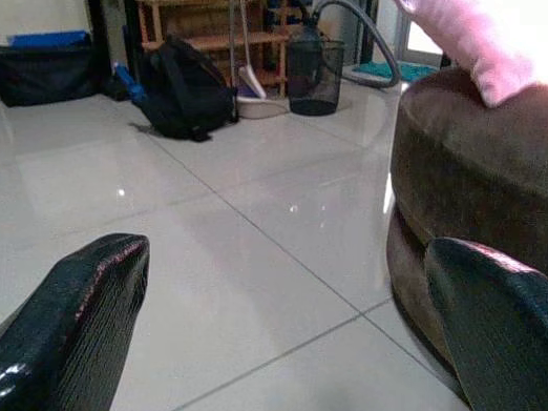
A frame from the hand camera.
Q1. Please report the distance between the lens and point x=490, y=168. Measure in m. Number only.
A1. 0.454

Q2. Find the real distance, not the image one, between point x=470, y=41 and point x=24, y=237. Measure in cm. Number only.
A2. 99.8

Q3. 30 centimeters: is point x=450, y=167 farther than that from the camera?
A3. Yes

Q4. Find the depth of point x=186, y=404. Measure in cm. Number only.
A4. 61.7

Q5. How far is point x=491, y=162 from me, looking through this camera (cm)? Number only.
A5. 45.4

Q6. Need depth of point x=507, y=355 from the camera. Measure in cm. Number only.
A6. 7.4

